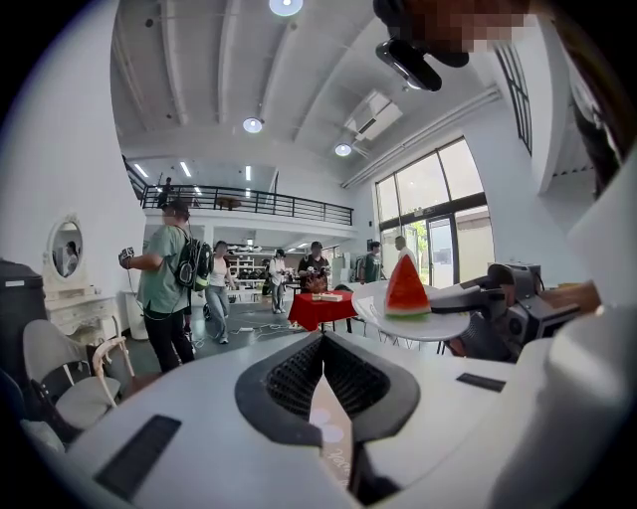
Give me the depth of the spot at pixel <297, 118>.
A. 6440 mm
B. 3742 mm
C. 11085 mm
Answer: B.
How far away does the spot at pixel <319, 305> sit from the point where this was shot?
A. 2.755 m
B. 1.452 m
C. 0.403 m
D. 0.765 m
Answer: B.
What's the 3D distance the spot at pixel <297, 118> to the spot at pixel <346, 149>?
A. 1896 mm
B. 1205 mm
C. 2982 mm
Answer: A.
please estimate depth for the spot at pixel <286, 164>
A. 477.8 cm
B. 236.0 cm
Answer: A.
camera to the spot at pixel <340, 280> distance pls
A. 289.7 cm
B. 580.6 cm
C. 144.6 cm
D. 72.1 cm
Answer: B.
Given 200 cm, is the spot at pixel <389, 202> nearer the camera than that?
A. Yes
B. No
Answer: B.
